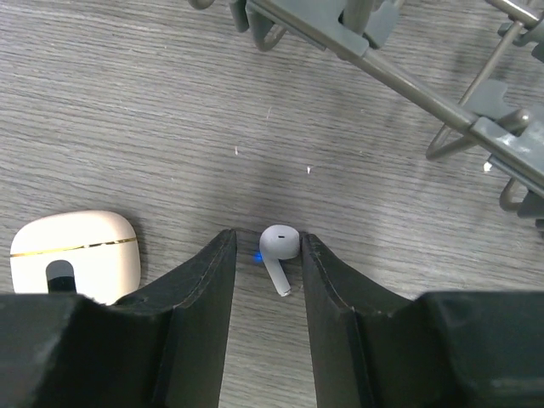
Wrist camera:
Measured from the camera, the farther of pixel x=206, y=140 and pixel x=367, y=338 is pixel x=206, y=140.
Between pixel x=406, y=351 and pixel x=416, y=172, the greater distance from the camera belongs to pixel x=416, y=172.
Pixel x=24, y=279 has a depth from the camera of 13.6 cm.
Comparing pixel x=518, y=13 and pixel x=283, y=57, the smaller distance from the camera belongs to pixel x=518, y=13.
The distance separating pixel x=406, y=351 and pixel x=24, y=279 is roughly 15.3 cm.
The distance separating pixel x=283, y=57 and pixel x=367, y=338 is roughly 13.7 cm.
